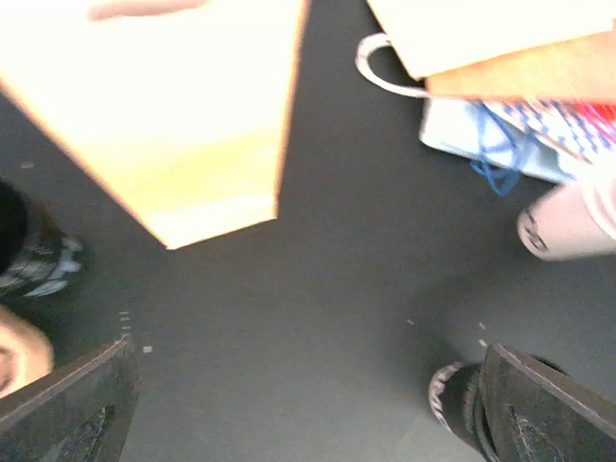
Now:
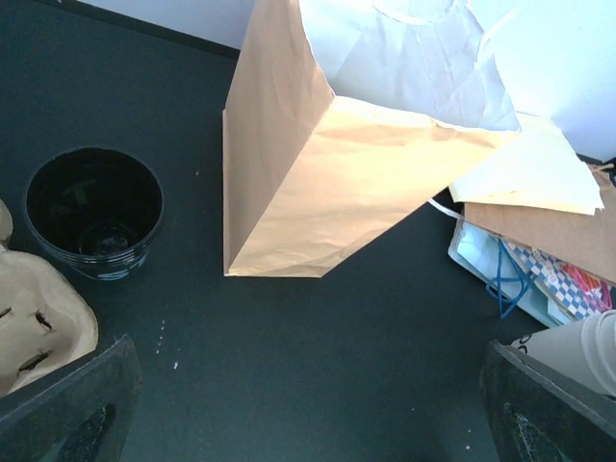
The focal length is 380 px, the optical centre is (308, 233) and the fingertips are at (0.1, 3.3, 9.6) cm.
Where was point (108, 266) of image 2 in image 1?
[30, 281]
